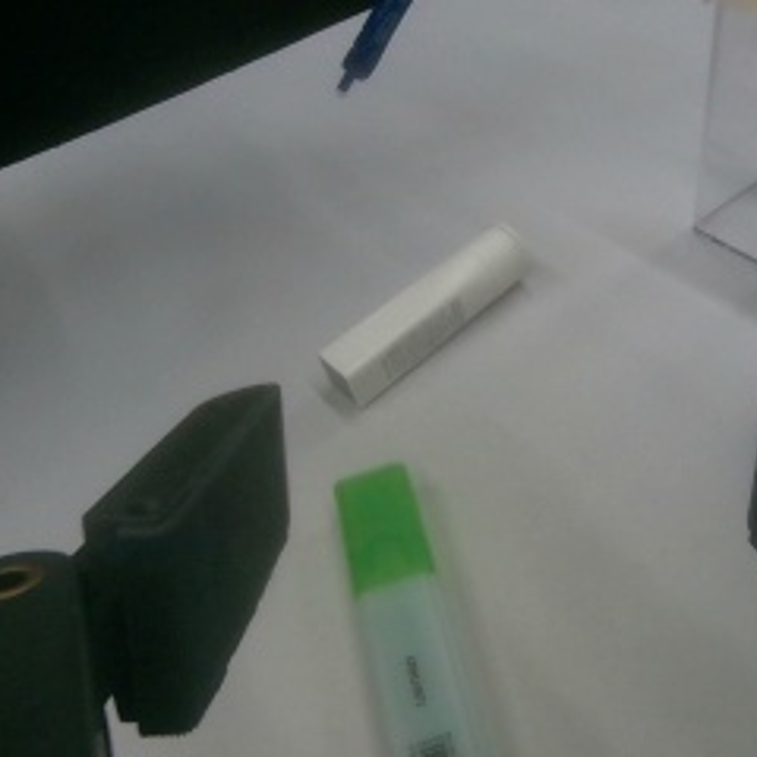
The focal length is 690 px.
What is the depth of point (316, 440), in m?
0.245
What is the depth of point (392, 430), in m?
0.243
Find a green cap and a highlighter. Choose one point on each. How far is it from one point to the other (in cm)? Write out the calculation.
Green cap: at (389, 556), depth: about 19.3 cm
Highlighter: at (421, 682), depth: about 16.8 cm
Offset across the image: about 2.7 cm
Depth offset = 19.3 - 16.8 = 2.5 cm
Total distance = sqrt(offset across the image^2 + depth offset^2) = sqrt(2.7^2 + 2.5^2) = 3.7 cm
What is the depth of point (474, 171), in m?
0.343
